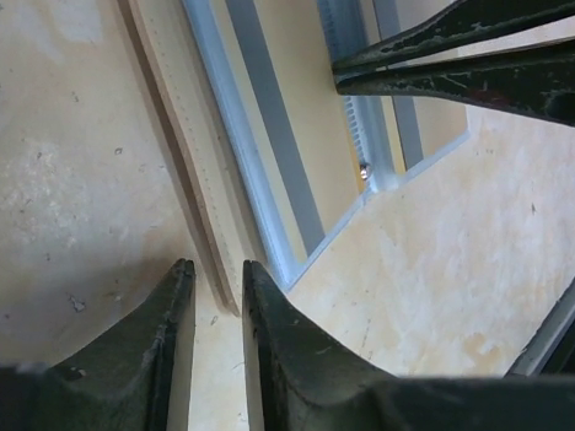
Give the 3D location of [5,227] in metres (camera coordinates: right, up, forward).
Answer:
(-0.064, -0.003, 0.113)

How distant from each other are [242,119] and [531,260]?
27.7 cm

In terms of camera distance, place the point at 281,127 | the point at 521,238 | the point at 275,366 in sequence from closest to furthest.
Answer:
the point at 275,366, the point at 281,127, the point at 521,238

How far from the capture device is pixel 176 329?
9.6 centimetres

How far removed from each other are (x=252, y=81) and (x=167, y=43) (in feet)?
0.092

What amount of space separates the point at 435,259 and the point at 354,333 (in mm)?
69

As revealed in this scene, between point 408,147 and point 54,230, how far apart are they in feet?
0.455

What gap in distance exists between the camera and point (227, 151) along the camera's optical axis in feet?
0.497

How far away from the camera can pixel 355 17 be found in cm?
18.6

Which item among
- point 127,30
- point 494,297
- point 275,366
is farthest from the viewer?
point 494,297

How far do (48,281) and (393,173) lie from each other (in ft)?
0.440

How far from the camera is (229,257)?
0.515 ft

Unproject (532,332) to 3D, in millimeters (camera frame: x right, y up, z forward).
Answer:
(160, -77, 375)

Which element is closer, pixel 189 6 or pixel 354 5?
pixel 189 6

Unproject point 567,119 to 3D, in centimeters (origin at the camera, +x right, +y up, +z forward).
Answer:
(6.4, 2.2, 13.2)

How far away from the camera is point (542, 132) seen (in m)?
0.363

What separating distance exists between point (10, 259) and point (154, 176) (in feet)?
0.144

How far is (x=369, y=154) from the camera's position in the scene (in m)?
0.204

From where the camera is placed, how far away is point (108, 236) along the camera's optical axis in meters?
0.133

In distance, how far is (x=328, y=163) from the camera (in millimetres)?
184

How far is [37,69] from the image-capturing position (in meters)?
0.116

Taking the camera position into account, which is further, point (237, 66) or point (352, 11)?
point (352, 11)

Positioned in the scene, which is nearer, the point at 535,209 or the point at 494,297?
the point at 494,297
